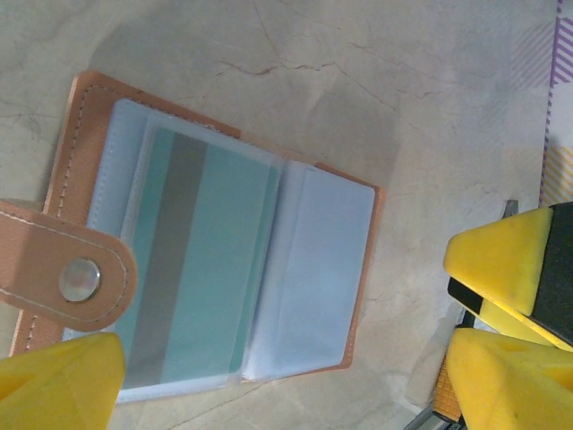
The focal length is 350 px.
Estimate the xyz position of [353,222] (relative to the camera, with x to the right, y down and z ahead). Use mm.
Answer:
(37, 3, 180)

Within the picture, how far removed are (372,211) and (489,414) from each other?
127 mm

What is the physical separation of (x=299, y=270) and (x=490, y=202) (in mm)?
266

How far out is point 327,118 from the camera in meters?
0.18

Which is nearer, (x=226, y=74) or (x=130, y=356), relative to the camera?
(x=130, y=356)

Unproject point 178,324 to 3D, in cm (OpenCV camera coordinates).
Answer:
(-3.6, 3.8, 12.3)

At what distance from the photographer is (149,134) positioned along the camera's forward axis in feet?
0.36

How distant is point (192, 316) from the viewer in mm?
125

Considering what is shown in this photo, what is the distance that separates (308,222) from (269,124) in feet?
0.15

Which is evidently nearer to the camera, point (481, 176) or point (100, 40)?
point (100, 40)

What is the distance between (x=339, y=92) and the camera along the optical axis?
18.1 cm

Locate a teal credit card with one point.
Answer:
(215, 269)

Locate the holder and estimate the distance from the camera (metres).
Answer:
[327, 269], 0.170 metres

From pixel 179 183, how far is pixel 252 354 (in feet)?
0.26

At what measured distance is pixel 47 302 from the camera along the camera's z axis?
0.246 ft

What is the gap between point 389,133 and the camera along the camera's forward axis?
8.41 inches

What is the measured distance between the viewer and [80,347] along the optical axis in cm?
8.0

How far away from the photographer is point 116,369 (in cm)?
9.1

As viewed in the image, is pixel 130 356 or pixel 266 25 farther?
pixel 266 25
